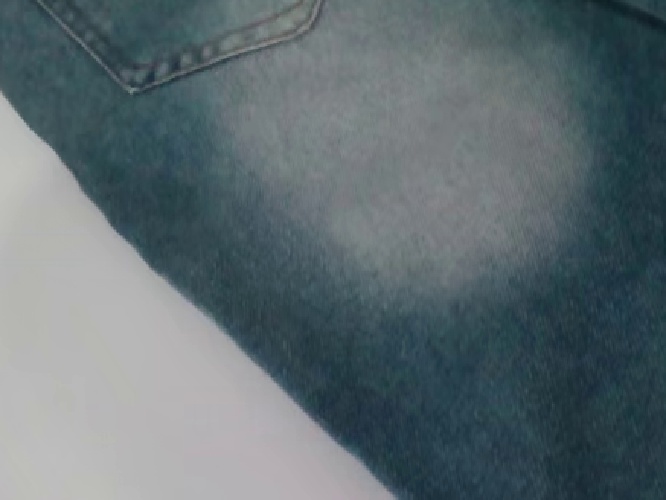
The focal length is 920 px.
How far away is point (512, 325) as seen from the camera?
0.204 meters

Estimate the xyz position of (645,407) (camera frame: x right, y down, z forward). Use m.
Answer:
(0.064, 0.032, 0.185)

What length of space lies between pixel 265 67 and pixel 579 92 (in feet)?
0.284

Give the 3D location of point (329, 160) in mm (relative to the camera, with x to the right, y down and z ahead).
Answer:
(-1, -23, 237)

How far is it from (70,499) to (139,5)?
0.143m

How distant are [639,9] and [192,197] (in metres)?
0.121

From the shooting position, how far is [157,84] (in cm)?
26.7

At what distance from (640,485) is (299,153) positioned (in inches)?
4.61

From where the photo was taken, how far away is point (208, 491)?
225mm

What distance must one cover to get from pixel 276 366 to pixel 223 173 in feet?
0.181

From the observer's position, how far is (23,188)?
0.959ft

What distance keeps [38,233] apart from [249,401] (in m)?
0.095

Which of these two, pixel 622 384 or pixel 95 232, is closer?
pixel 622 384

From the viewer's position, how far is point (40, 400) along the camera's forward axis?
25.9cm

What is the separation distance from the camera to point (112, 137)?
267 mm

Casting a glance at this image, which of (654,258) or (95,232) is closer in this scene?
(654,258)

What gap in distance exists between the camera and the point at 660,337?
0.620ft

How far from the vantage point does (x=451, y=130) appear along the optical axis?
228 mm

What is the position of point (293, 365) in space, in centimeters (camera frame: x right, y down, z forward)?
(-1.0, 2.8, 22.1)

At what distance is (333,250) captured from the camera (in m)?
0.226
